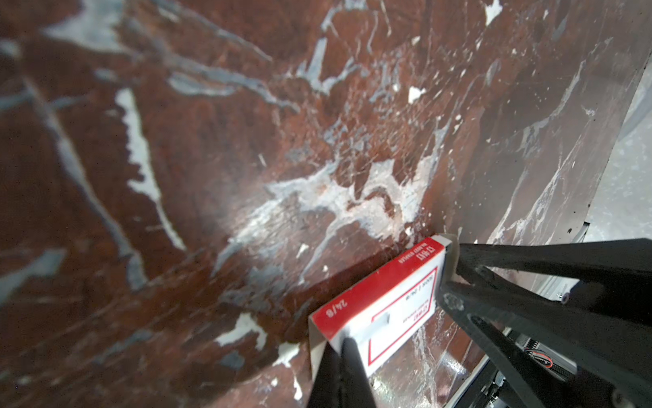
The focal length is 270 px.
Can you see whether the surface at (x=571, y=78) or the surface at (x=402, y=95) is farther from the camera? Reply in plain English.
Out of the surface at (x=571, y=78) and the surface at (x=402, y=95), the one further from the camera is the surface at (x=571, y=78).
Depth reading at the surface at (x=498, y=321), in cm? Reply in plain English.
The surface at (x=498, y=321) is at a depth of 10.9 cm.
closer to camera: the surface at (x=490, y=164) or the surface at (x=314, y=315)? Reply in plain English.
Of the surface at (x=490, y=164) and the surface at (x=314, y=315), the lower depth value goes to the surface at (x=314, y=315).
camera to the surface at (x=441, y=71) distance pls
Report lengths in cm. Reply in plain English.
In camera coordinates, the surface at (x=441, y=71) has a depth of 9.4 cm.
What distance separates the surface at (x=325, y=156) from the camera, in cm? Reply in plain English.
The distance between the lens and the surface at (x=325, y=156) is 7.8 cm.
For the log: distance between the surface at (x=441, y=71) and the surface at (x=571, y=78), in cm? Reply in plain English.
From the surface at (x=441, y=71) to the surface at (x=571, y=78) it is 15.4 cm.
